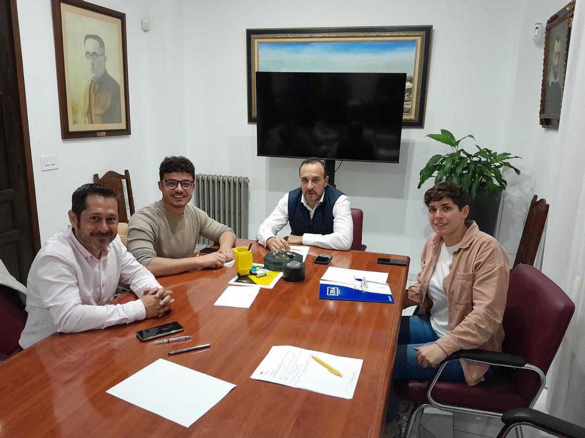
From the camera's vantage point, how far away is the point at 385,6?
3791 millimetres

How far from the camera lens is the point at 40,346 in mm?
1347

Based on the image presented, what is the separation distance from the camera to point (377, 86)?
3.62 metres

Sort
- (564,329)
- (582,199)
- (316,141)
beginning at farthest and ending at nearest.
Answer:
(316,141) > (582,199) > (564,329)

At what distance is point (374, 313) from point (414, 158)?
8.67ft

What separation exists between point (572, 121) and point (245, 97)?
9.93 feet

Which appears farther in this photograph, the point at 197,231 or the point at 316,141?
the point at 316,141

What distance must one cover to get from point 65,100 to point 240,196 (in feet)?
5.96

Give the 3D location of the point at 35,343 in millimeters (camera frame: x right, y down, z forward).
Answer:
(-818, 399, 1360)

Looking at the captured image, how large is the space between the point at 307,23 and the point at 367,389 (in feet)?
11.9

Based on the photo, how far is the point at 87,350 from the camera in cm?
133

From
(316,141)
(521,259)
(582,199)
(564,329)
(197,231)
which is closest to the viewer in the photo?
(564,329)

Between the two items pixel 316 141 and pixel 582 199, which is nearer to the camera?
pixel 582 199

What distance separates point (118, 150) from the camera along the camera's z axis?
3.96m

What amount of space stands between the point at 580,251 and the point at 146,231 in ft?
6.59

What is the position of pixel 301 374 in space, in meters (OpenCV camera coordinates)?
(0.03, 0.45, 1.24)

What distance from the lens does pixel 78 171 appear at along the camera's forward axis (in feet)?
11.4

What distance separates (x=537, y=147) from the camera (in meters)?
3.38

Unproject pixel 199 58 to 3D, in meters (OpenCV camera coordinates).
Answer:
(-0.95, -1.64, 4.35)

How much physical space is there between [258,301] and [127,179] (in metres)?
2.67

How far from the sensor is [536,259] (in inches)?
117

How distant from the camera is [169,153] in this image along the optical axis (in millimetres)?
4391

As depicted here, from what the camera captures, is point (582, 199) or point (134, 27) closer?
point (582, 199)
